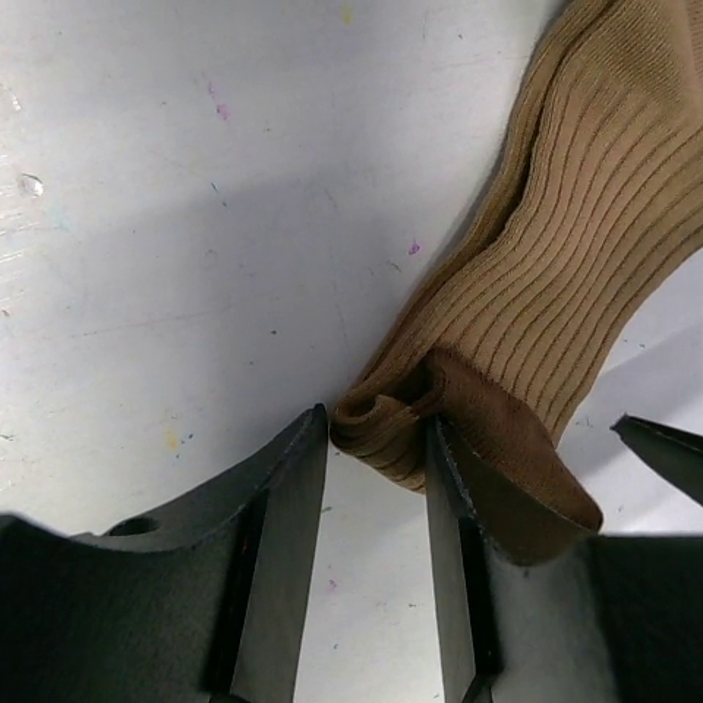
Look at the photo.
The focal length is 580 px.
Query: Determine whether the tan-brown ribbed fabric sock at (653, 103) is within 5 centimetres of the end-effector fingertips. Return a boolean.
Result: false
